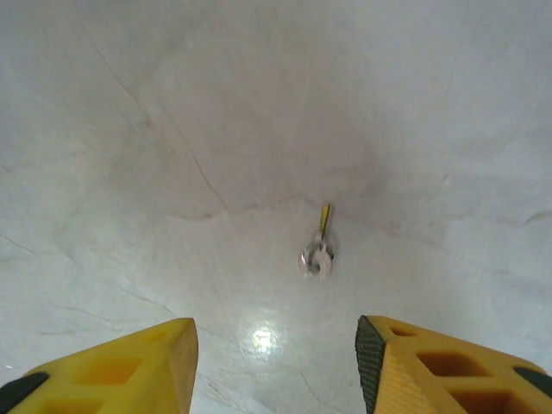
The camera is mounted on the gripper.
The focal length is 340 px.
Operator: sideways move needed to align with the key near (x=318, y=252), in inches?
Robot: 0.8 inches right.
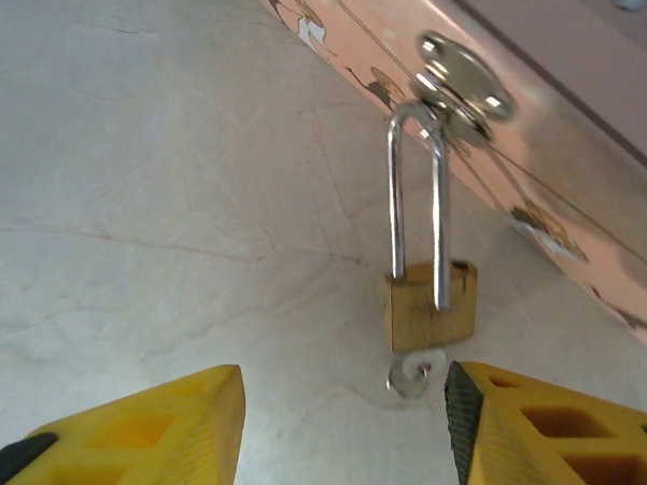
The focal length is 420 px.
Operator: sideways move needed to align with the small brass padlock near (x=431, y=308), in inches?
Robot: 1.1 inches right.
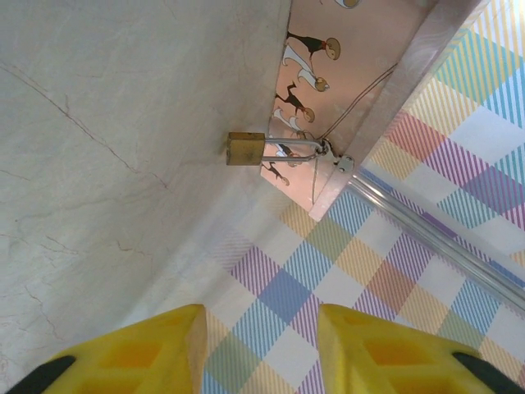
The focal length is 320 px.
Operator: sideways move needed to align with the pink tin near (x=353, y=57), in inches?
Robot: 2.1 inches right.
